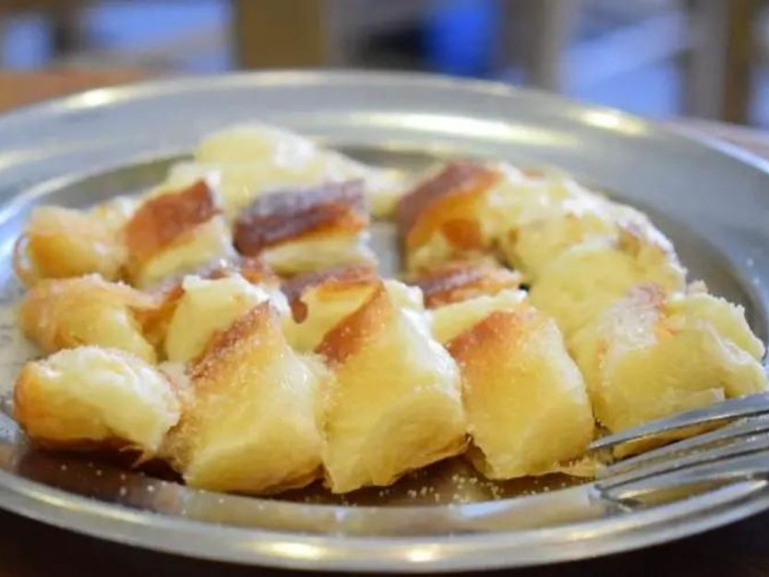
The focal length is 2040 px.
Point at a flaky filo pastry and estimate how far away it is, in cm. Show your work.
Location: (387, 393)
Edges: (383, 484), (392, 281)
Size in the image = √((392 - 383)² + (484 - 281)²) = 203 px
True size ≈ 5.1 cm
Distance from the camera = focal length × true size / size in the image = 2040 × 5.1 / 203 = 51.3 cm
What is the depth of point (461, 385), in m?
0.52
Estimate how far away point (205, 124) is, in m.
0.72
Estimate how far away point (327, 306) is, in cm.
55.0
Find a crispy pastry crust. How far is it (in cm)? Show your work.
Location: (87, 315)
Edges: (20, 309), (153, 313)
Size in the image = √((153 - 20)² + (313 - 309)²) = 133 px
True size ≈ 3.6 cm
Distance from the camera = focal length × true size / size in the image = 2040 × 3.6 / 133 = 55.2 cm
